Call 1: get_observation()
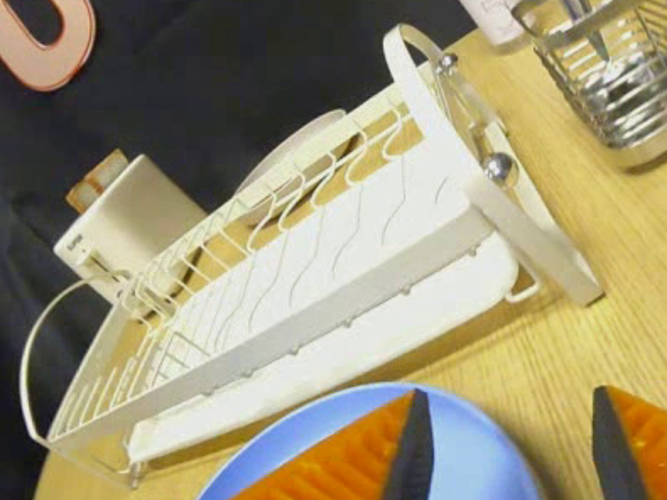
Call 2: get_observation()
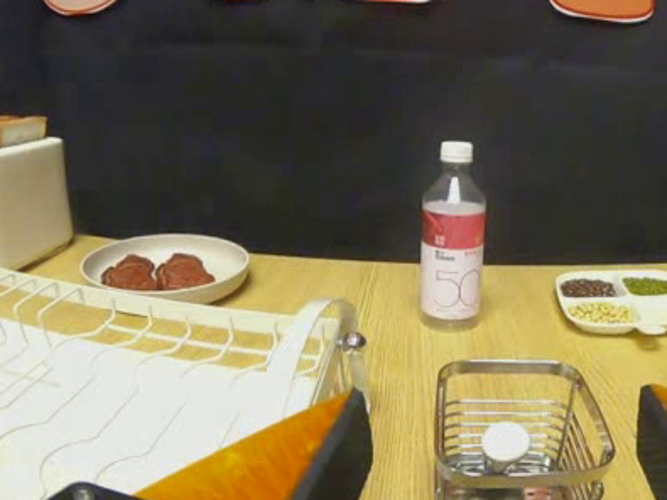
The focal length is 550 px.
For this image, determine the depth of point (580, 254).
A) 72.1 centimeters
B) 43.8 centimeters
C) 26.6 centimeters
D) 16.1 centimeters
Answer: A) 72.1 centimeters
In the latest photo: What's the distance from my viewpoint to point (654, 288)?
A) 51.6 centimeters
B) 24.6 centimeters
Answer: A) 51.6 centimeters
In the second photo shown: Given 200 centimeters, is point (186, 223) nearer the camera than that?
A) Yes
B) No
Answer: A) Yes
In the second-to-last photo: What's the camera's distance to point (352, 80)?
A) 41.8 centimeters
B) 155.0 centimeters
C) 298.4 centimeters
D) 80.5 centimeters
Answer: D) 80.5 centimeters
